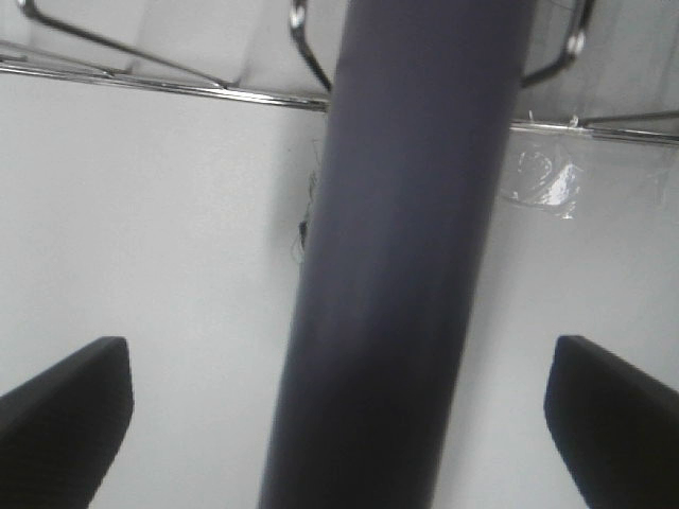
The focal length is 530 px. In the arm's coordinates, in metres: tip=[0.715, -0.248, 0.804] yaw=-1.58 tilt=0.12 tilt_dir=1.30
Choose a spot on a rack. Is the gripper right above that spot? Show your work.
Rack: pixel (19, 58)
Going straight down, the gripper lands at: (360, 256)
Gap right in the picture: about -0.120 m
Gap up in the picture: about 0.065 m
Picture right, in the arm's axes = (cos(yaw), sin(yaw)) = (cos(-1.58), sin(-1.58)) = (-0.009, -1.000)
Picture up, in the arm's axes = (-sin(yaw), cos(yaw)) = (1.000, -0.009)
Move = gap right * picture right + gap up * picture up = -0.120 * (-0.009, -1.000) + 0.065 * (1.000, -0.009) = (0.066, 0.119) m
Target = tip + move = (0.715, -0.248) + (0.066, 0.119) = (0.781, -0.129) m
Distance to move = sqrt(0.066^2 + 0.119^2) = 0.136 m
Lined up (within 0.02 m)? 0.136 >= 0.02, so no
